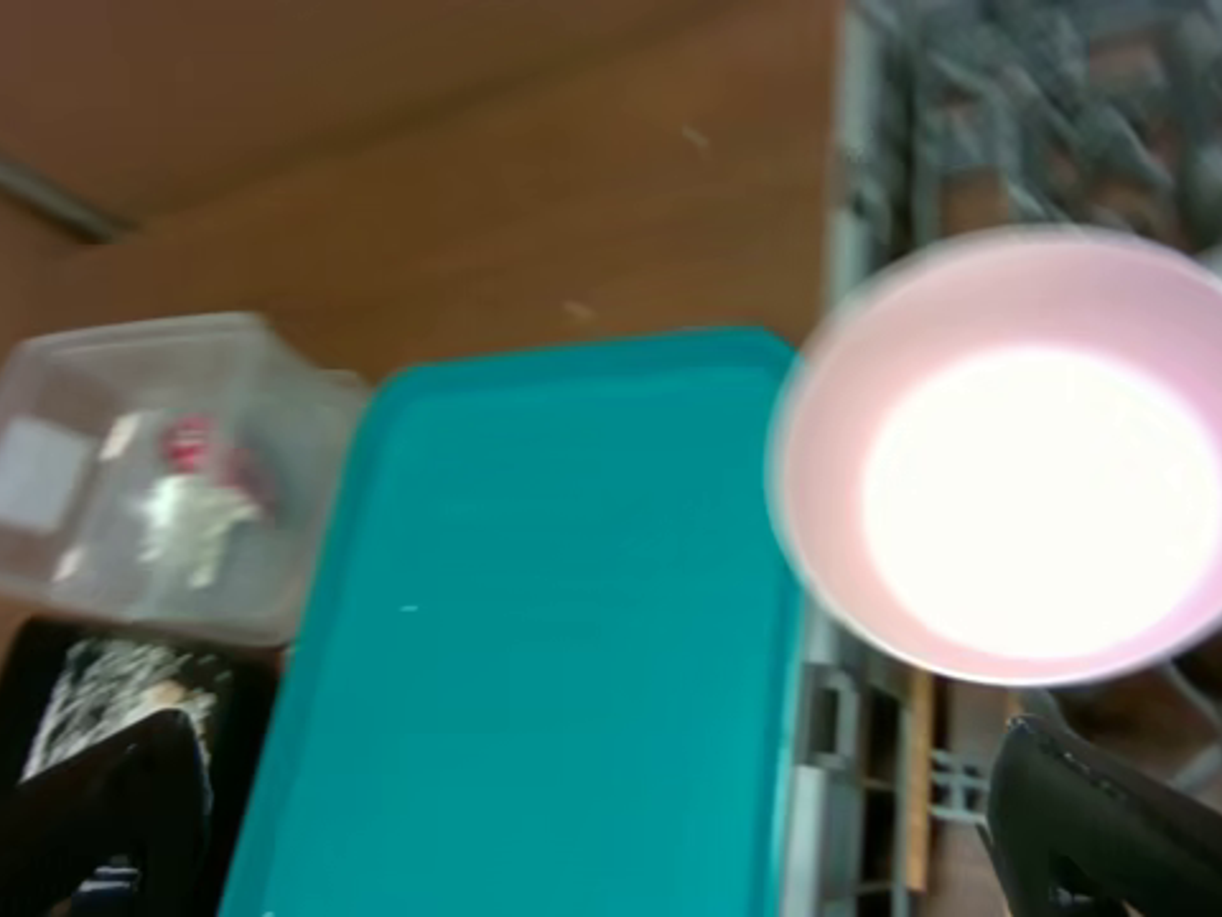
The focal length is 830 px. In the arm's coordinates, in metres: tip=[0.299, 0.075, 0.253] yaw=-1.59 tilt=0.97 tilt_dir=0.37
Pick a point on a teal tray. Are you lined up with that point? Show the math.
Teal tray: pixel (525, 587)
Where the gripper would land if lowered vertically: (930, 814)
Error right in the image ≈ -0.187 m
Error up in the image ≈ 0.111 m
Image right, in the arm's axes = (cos(yaw), sin(yaw)) = (cos(-1.59), sin(-1.59)) = (-0.019, -1.000)
Image up, in the arm's axes = (-sin(yaw), cos(yaw)) = (1.000, -0.019)
Move = error right × image right + error up × image up = -0.187 × (-0.019, -1.000) + 0.111 × (1.000, -0.019) = (0.115, 0.185) m
Goal = tip + move = (0.299, 0.075) + (0.115, 0.185) = (0.414, 0.260) m
Distance to move = √(0.115² + 0.185²) = 0.218 m
Lined up (within 0.02 m)? 0.218 ≥ 0.02, so no
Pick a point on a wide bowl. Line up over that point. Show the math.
Wide bowl: pixel (1039, 459)
Where the gripper would land if lowered vertically: (930, 814)
Error right in the image ≈ 0.056 m
Error up in the image ≈ 0.086 m
Image right, in the arm's axes = (cos(yaw), sin(yaw)) = (cos(-1.59), sin(-1.59)) = (-0.019, -1.000)
Image up, in the arm's axes = (-sin(yaw), cos(yaw)) = (1.000, -0.019)
Move = error right × image right + error up × image up = 0.056 × (-0.019, -1.000) + 0.086 × (1.000, -0.019) = (0.085, -0.058) m
Goal = tip + move = (0.299, 0.075) + (0.085, -0.058) = (0.384, 0.017) m
Distance to move = √(0.085² + (-0.058)²) = 0.103 m
Lined up already (within 0.02 m)? 0.103 ≥ 0.02, so no
